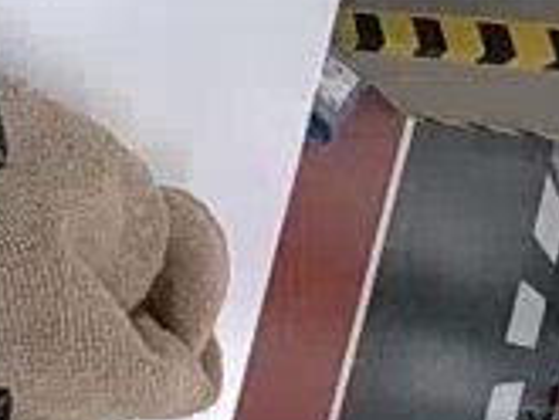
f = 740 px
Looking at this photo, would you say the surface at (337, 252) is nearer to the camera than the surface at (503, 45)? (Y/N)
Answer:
N
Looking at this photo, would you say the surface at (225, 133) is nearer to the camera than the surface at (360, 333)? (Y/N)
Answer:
Y
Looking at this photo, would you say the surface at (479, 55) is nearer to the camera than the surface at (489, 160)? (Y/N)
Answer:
Y
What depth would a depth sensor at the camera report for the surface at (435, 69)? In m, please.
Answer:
2.32 m
